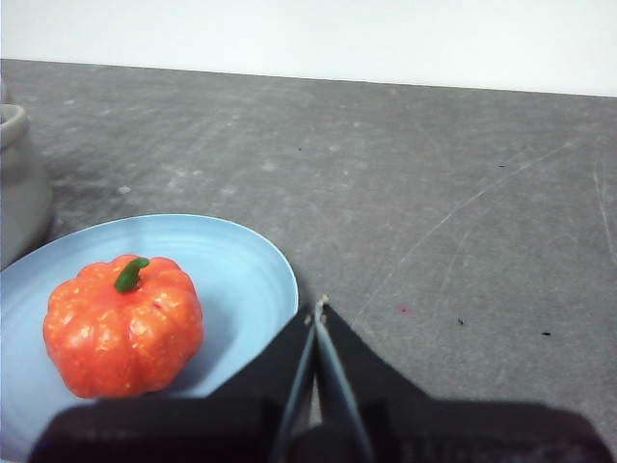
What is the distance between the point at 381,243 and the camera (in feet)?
1.172

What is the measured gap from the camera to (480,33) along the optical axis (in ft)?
2.166

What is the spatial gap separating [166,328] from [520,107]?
59.2 centimetres

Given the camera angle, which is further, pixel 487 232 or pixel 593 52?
pixel 593 52

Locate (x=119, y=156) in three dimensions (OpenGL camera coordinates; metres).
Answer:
(-0.220, 0.082, -0.488)

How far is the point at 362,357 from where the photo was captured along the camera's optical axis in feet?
0.306

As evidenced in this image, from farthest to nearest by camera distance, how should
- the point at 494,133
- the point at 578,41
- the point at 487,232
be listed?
the point at 578,41 > the point at 494,133 > the point at 487,232

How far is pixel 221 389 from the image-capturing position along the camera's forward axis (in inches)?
3.22

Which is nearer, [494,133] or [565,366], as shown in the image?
[565,366]

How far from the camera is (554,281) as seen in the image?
1.043ft

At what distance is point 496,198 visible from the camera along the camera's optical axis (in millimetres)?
415

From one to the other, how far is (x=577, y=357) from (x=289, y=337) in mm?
236

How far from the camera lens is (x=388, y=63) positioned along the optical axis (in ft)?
2.342

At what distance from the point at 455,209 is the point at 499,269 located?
8.5 centimetres

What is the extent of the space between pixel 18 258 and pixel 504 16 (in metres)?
0.677

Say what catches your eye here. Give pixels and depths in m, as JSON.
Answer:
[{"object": "toy pumpkin", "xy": [123, 327], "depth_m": 0.208}, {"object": "blue plate", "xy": [242, 261], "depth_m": 0.322}]

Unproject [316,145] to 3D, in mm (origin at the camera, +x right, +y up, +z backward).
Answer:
(1, 101, -517)

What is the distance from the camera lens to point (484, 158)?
48.6cm
